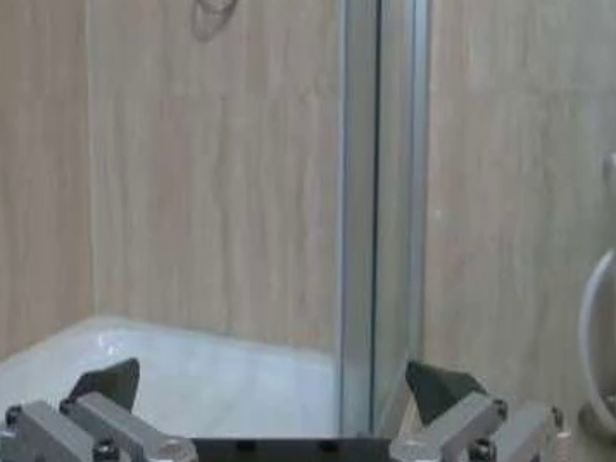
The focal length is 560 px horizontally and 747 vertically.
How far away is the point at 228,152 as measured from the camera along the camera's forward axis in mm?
1352

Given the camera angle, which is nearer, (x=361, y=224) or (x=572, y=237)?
(x=361, y=224)

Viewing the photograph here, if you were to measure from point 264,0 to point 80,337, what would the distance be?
2.566ft

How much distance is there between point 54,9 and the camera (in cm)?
131.0

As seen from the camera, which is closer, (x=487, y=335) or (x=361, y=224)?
(x=361, y=224)

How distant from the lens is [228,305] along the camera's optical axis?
139.6 cm

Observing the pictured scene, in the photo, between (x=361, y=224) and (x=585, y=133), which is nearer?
(x=361, y=224)

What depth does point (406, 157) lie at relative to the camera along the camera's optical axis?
45.45 inches

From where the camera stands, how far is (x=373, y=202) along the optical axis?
0.884 m

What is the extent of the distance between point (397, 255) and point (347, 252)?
0.279 meters

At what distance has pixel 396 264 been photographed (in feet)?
3.590

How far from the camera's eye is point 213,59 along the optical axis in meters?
1.338

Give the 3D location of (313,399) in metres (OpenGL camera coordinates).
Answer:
(0.009, -0.276, -1.275)

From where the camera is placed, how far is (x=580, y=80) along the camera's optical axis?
3.706 ft

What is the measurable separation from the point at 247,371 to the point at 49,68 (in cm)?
73.5

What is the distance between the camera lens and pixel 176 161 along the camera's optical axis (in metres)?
1.391

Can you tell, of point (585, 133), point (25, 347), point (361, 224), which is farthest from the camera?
point (25, 347)

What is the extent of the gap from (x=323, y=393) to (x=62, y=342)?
2.145 feet

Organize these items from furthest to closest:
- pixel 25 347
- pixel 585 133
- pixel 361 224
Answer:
pixel 25 347 → pixel 585 133 → pixel 361 224

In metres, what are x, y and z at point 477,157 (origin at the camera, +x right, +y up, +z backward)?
(0.344, 0.116, -1.199)

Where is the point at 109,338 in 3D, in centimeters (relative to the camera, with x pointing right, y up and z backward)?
(-51.1, -20.7, -142.5)

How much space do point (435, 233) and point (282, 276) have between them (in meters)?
0.357

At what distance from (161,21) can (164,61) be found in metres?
0.074
